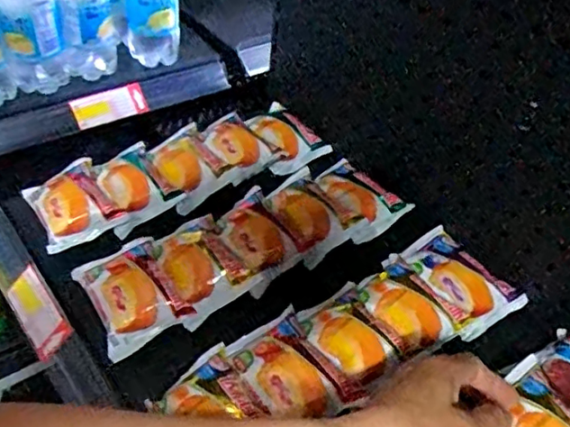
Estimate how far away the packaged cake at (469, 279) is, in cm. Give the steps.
Endpoints: (430, 231), (499, 322)
Physical size ≈ 10.9 cm
Apparent size = √((499 - 430)² + (322 - 231)²) = 114 px
Focal length ≈ 570 px
Distance from the camera = focal length × physical size / apparent size = 570 × 10.9 / 114 = 54.5 cm
